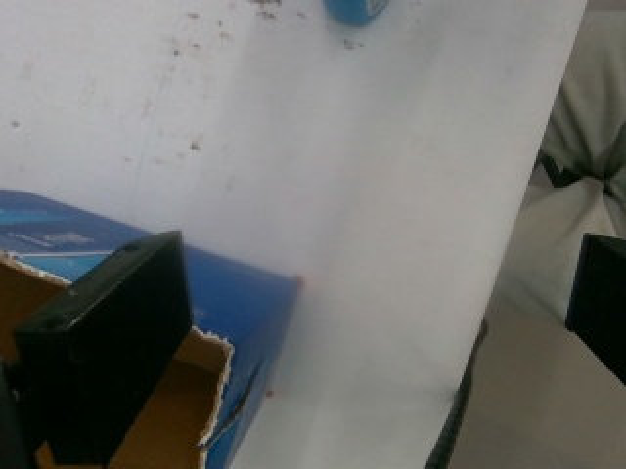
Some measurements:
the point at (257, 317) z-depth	22.3 centimeters.
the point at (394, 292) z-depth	33.0 centimeters.
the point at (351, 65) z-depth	32.6 centimeters.
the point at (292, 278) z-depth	33.9 centimeters.
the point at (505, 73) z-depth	31.3 centimeters.
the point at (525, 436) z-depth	94.7 centimeters.
